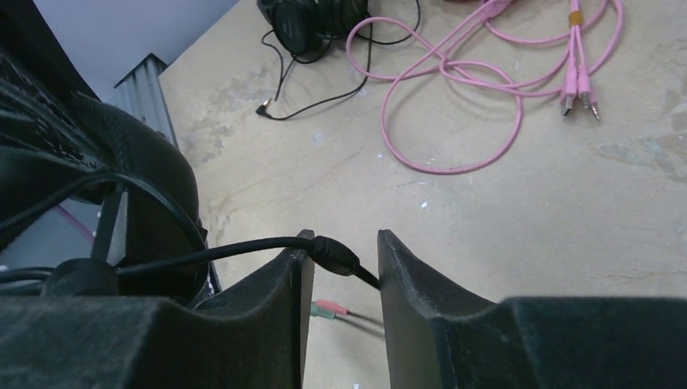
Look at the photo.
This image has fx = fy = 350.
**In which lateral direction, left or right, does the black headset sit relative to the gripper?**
Left

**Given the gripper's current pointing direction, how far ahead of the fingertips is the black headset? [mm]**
About 330 mm

